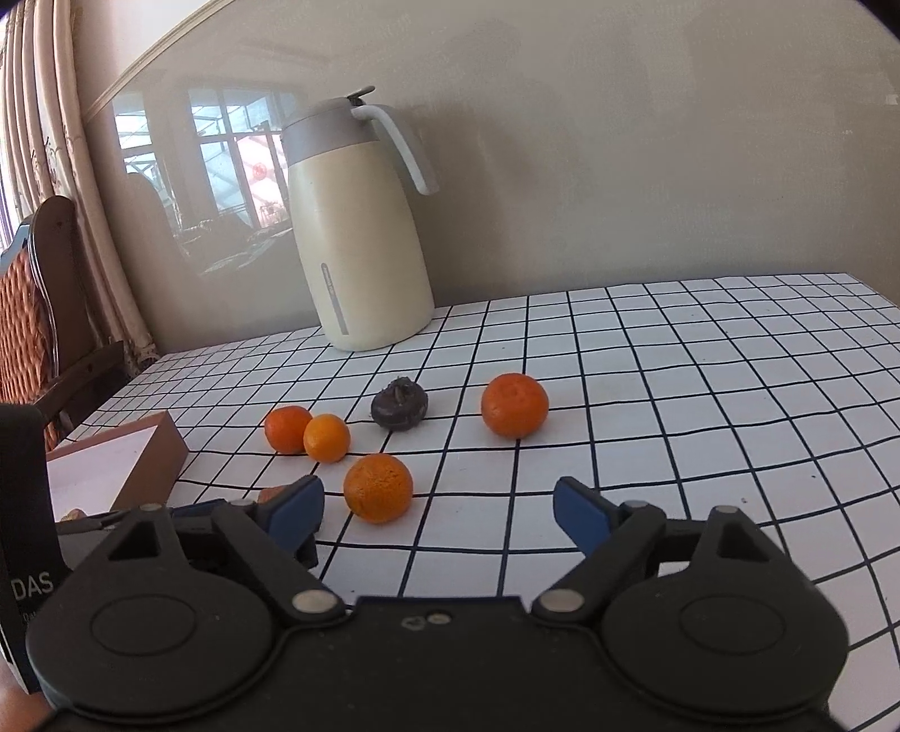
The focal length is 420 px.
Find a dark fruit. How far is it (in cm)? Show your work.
Position in the image: (401, 405)
Edge pixels: (380, 426), (420, 386)
Span in pixels = √((420 − 380)² + (426 − 386)²) = 57 px
Real span ≈ 4.1 cm
Distance = focal length × real span / span in pixels = 420 × 4.1 / 57 = 30.2 cm
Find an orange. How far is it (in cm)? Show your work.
Position in the image: (379, 481)
Edge pixels: (378, 453), (378, 523)
Span in pixels = 523 − 453 = 70 px
Real span ≈ 3.9 cm
Distance = focal length × real span / span in pixels = 420 × 3.9 / 70 = 23.4 cm
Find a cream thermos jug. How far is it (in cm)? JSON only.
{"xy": [354, 230], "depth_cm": 39.7}
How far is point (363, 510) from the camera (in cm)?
21.7
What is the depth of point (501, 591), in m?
0.175
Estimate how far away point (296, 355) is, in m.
0.504
